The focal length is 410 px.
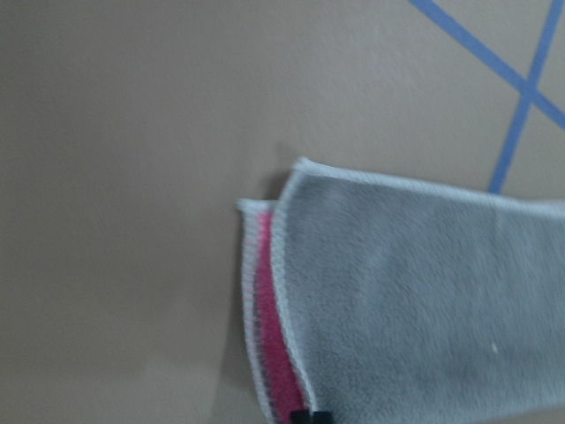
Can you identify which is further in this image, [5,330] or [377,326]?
[377,326]

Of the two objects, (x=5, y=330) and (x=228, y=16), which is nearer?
(x=5, y=330)

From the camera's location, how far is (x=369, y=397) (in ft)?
0.631

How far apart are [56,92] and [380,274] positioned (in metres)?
0.163

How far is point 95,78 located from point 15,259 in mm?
76

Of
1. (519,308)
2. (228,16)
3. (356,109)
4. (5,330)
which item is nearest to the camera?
(5,330)

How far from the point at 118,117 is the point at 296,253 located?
95 mm

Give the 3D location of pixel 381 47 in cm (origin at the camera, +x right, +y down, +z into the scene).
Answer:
(5.1, -8.6, 21.1)

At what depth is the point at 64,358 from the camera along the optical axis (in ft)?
0.511

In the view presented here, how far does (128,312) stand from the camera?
0.539 ft

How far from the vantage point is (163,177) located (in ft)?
0.560

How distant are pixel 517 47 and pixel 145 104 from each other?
0.221m

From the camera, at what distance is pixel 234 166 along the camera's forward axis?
0.181 meters

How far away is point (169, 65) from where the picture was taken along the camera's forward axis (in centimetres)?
17.2

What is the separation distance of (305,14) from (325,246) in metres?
0.111

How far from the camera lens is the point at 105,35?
0.164 metres

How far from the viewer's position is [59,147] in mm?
157

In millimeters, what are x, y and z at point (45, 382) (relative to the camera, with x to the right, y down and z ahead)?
(-89, 63, 153)

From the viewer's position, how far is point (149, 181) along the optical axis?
16.9cm

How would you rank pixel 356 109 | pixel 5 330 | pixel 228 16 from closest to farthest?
pixel 5 330 < pixel 228 16 < pixel 356 109

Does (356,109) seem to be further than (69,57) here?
Yes

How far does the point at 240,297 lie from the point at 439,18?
184 mm

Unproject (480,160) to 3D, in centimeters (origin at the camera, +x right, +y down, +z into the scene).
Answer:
(11.3, -3.0, 23.3)
